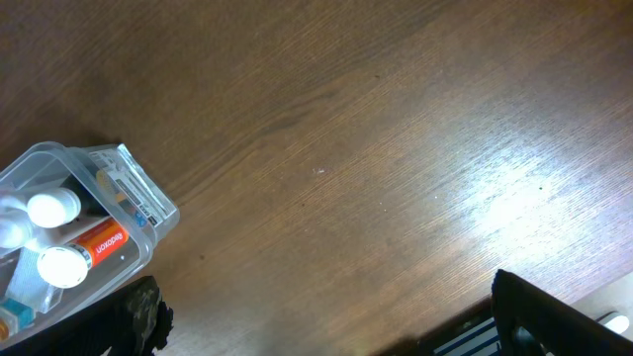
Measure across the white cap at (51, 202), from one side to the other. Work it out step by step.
Physical size ≈ 2.9 cm
Edge pixels: (47, 190), (60, 224)
Apparent size = √((60 − 47)² + (224 − 190)²) = 36 px
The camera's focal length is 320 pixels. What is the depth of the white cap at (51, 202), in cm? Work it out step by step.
Distance = focal length × physical size ÷ apparent size = 320 × 2.9 ÷ 36 = 25.8 cm
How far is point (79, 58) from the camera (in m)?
0.34
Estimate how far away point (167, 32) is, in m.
0.33
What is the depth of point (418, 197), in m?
0.36
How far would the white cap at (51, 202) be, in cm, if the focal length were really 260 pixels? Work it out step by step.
Distance = focal length × physical size ÷ apparent size = 260 × 2.9 ÷ 36 = 20.9 cm
